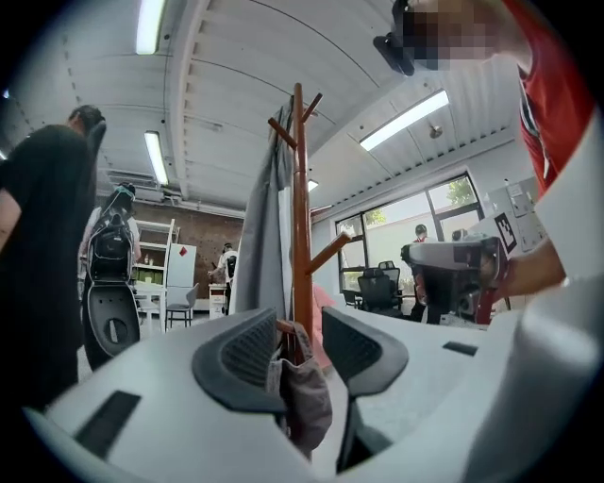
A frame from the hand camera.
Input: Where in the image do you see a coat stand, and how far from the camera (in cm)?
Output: (300, 179), 28 centimetres
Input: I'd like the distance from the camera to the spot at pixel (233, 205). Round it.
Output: 374 centimetres.
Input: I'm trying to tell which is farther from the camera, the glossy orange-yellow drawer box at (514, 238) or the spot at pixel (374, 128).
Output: I can't see the glossy orange-yellow drawer box here.
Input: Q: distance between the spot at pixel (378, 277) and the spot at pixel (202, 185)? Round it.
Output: 403 centimetres.
